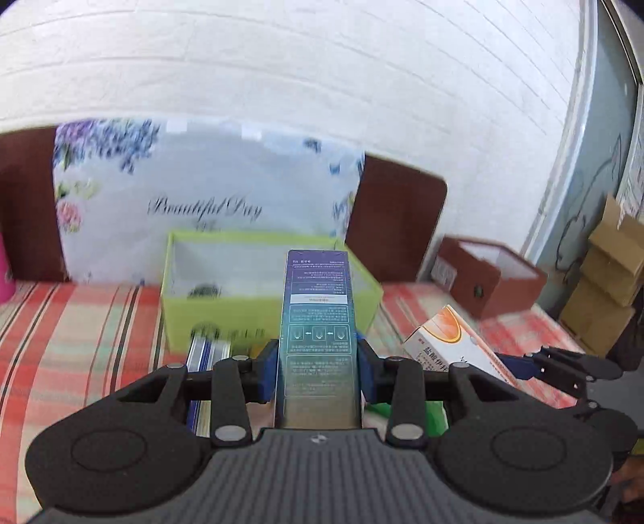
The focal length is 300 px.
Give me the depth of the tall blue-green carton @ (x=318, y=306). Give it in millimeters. The depth is 146 millimeters.
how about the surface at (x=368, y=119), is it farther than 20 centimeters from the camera yes
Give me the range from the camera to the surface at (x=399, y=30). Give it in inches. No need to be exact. The surface at (x=399, y=30) sits about 14 inches away.
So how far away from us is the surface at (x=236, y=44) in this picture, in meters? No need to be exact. It's 0.31 meters away.
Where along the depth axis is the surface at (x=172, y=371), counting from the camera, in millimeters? It's about 87 millimeters away.
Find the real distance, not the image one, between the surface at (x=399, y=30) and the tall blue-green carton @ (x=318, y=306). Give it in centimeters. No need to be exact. Roughly 49 centimeters in a straight line.
